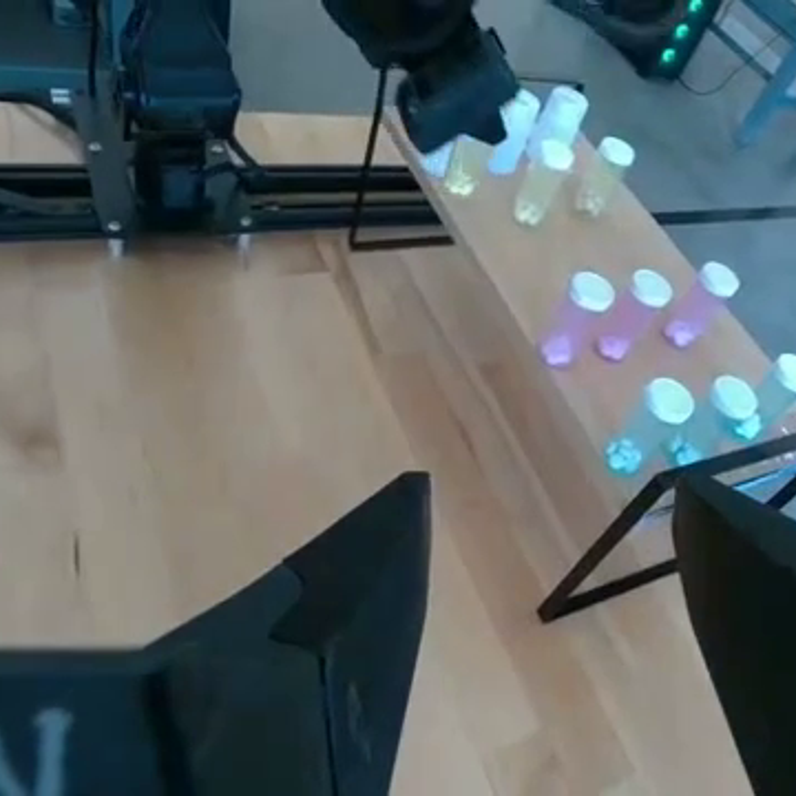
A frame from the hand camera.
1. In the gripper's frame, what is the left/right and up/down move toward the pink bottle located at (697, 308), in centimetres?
14.0 centimetres right, 6.4 centimetres down
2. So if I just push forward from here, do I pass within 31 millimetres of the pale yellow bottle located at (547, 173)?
No
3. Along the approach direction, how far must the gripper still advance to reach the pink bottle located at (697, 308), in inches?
15.3 inches
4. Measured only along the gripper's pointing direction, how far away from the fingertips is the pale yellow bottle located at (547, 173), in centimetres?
44.8 centimetres
